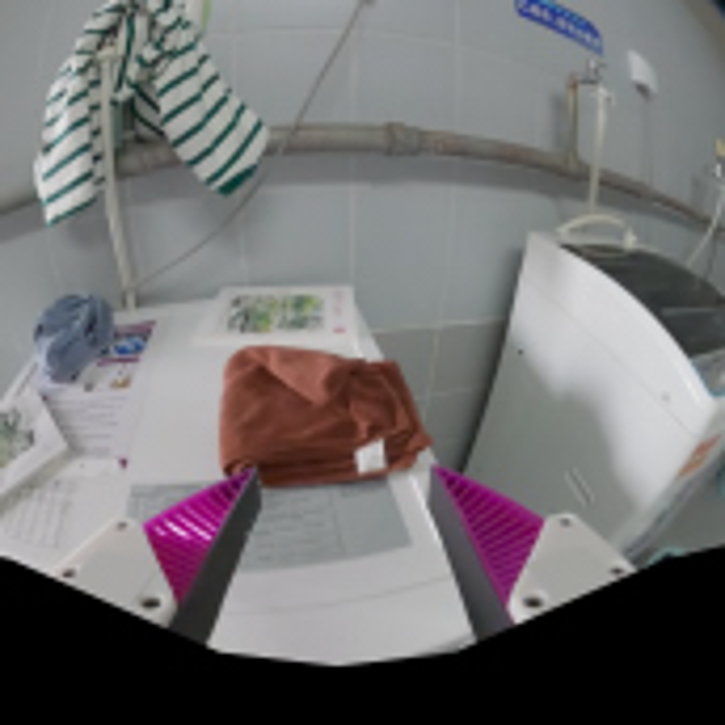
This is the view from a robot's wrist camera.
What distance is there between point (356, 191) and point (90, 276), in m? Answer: approximately 0.534 m
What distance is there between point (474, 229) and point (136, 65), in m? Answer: approximately 0.670 m
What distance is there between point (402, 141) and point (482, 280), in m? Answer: approximately 0.388 m
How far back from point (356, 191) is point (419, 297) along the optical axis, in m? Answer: approximately 0.155 m
